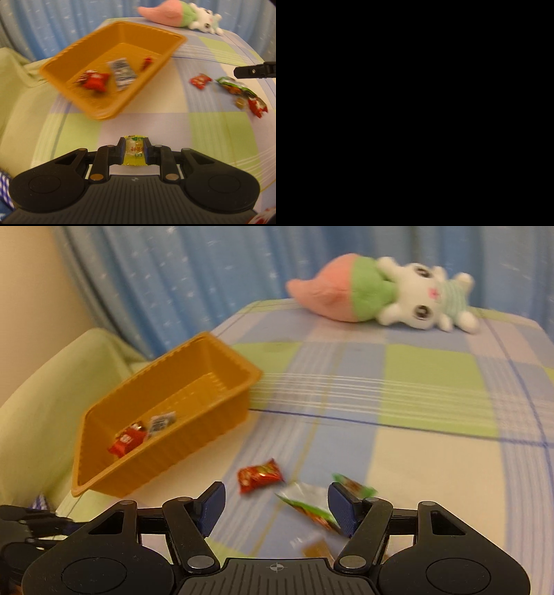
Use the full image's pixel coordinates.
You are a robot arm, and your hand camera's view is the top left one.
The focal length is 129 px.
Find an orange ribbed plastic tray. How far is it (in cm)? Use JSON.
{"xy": [69, 57], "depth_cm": 24.9}
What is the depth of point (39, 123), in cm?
59.6
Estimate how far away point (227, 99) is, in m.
0.226
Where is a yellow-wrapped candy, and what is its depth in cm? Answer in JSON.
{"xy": [134, 152], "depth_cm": 12.9}
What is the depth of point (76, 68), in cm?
27.3
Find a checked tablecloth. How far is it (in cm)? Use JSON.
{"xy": [155, 124], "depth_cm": 20.2}
